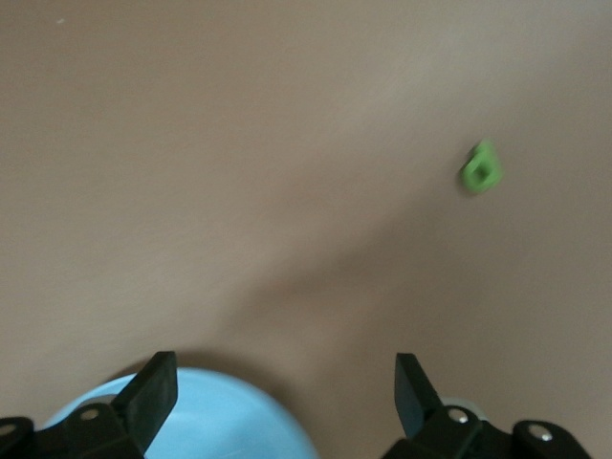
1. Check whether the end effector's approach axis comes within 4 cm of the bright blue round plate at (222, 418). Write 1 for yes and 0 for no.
0
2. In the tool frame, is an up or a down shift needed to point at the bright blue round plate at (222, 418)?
The gripper should go down.
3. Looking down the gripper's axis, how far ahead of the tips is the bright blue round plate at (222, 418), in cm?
Around 8.9 cm to go.
